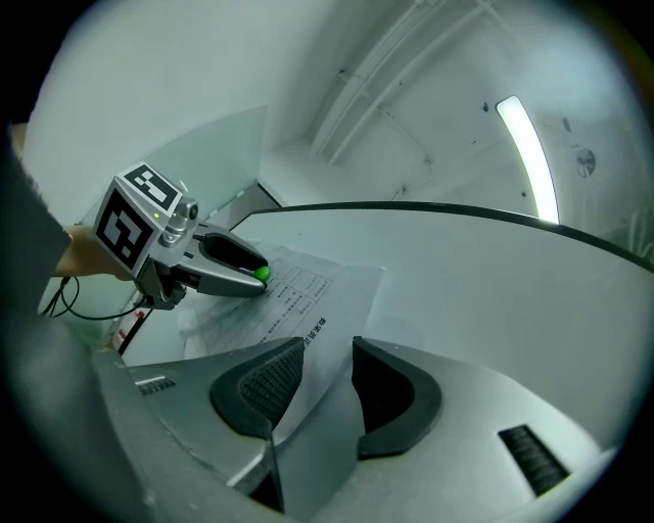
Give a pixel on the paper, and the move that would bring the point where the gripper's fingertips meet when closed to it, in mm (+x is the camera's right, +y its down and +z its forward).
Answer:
[306,297], offset (-15, -16, 47)

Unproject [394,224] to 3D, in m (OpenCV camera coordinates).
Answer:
(0.083, -0.045, 0.179)

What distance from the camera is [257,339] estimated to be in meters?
0.14

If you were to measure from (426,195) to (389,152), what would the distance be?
2.351 feet

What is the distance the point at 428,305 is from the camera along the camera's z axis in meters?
0.10

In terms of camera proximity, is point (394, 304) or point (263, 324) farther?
point (263, 324)

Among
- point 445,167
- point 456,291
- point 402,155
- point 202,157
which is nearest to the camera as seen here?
point 456,291

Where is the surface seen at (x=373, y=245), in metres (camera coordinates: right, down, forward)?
(0.051, -0.017, 0.167)

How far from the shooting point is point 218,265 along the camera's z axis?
0.472 ft

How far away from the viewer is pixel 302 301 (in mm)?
151

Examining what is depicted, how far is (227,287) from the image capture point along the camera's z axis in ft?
0.49

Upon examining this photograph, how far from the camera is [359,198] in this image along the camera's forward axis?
2095 millimetres

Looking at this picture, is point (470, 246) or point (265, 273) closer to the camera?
point (470, 246)

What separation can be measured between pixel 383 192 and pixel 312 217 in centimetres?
218.7

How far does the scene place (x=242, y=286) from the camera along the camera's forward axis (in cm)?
15.7

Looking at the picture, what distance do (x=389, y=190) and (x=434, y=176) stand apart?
65.1 centimetres

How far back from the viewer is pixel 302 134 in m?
1.80

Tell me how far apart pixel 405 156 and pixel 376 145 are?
0.38m
